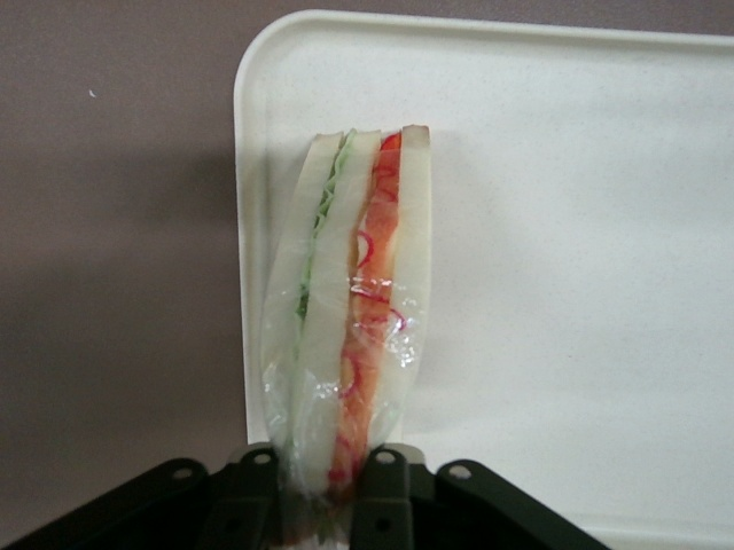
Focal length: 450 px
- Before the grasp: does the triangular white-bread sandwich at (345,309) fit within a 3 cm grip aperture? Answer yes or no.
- No.
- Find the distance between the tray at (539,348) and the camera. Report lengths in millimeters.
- Roughly 226 mm from the viewpoint.
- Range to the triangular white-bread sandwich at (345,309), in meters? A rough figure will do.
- Its depth is about 0.14 m.
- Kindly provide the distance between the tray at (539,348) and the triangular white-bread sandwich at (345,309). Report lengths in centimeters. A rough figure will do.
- Around 13 cm.
